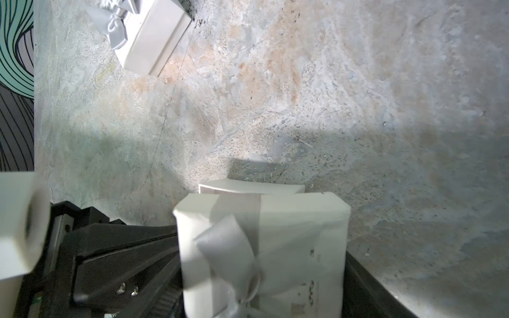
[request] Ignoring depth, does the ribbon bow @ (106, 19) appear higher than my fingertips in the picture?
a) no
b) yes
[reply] b)
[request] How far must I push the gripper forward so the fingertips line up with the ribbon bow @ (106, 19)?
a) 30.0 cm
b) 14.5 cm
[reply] b)
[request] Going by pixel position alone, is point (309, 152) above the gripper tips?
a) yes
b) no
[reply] a)
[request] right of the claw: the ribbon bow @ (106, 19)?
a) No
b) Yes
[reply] a)
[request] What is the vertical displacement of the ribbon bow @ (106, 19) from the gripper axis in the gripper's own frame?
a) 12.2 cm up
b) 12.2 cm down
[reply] a)
